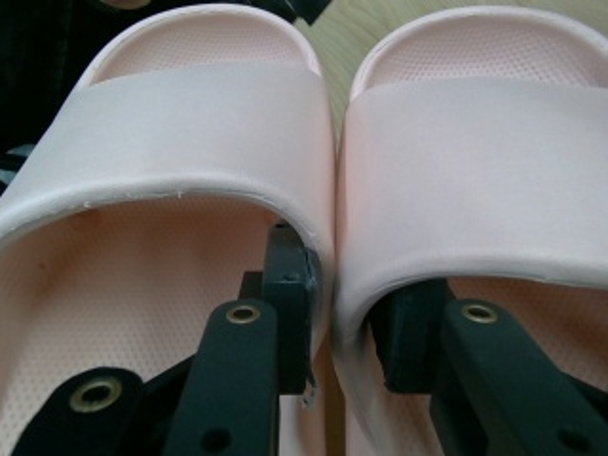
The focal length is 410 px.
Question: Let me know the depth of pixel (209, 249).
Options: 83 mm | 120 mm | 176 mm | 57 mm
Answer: 176 mm

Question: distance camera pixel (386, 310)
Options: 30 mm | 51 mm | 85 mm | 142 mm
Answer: 85 mm

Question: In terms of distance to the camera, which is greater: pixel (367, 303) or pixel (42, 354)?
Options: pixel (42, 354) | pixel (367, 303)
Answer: pixel (42, 354)

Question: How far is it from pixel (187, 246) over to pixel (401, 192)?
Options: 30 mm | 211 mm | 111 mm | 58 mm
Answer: 111 mm

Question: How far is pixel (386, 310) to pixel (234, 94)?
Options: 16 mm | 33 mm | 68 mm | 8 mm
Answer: 68 mm

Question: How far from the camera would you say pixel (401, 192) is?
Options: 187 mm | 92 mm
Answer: 92 mm

